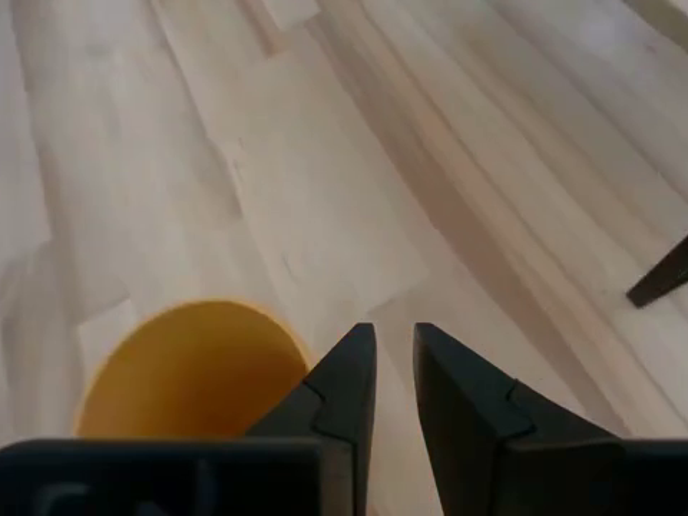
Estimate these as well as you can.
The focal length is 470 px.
Q: Tell me the sideways offset of the yellow cup seen at (208,364) relative to the end effector. Report lengths in cm. Format: JSON Positive means right.
A: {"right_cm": -7.7}
Q: Robot, how far up or down in your own frame do you need to shift to line up with the yellow cup seen at (208,364)? Report lengths in cm. Format: JSON Positive means down.
A: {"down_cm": 6.2}
Q: How far ahead, along the approach direction, is the yellow cup seen at (208,364) from the gripper fingers? Report lengths in cm. Format: JSON
A: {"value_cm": 8.4}
